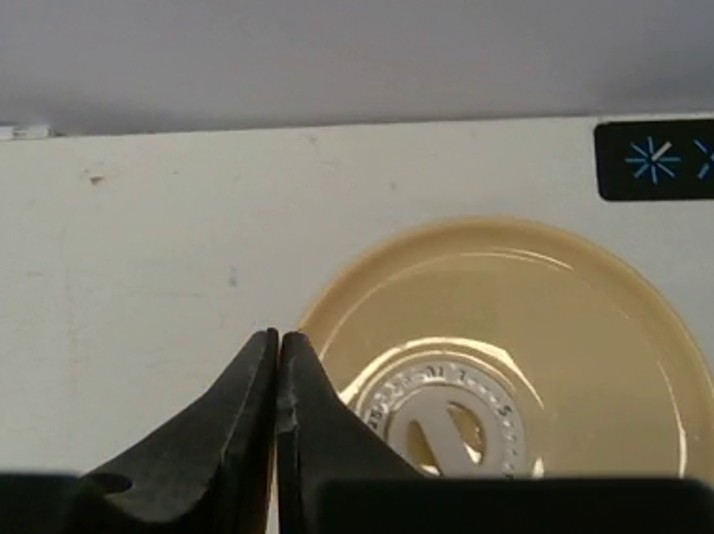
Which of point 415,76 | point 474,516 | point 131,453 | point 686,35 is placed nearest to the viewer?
point 474,516

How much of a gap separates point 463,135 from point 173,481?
250 mm

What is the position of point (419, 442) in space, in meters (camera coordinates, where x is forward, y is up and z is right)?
(0.192, -0.045, 0.016)

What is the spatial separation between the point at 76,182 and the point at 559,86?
20.7 cm

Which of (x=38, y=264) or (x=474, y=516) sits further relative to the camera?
(x=38, y=264)

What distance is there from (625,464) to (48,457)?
0.687 ft

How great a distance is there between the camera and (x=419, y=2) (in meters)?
0.26

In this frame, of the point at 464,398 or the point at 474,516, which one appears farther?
the point at 464,398

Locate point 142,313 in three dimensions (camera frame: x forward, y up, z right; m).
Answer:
(0.296, -0.019, -0.087)

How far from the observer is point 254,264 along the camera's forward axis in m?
0.30

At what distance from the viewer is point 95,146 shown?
0.33 meters

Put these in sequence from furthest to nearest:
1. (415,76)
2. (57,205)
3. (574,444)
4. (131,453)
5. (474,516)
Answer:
1. (57,205)
2. (415,76)
3. (574,444)
4. (131,453)
5. (474,516)

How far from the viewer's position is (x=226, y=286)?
0.29m

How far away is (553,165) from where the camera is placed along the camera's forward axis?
296mm

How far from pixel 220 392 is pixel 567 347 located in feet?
0.39

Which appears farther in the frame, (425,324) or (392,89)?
(392,89)

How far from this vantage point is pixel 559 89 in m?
0.29

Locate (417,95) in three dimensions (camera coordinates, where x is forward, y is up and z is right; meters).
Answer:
(0.301, 0.069, 0.024)

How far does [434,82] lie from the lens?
0.29m

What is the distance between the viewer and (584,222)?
287 millimetres

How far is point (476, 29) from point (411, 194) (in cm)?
6.8

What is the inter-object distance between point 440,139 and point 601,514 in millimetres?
281

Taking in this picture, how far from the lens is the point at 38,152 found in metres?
0.33
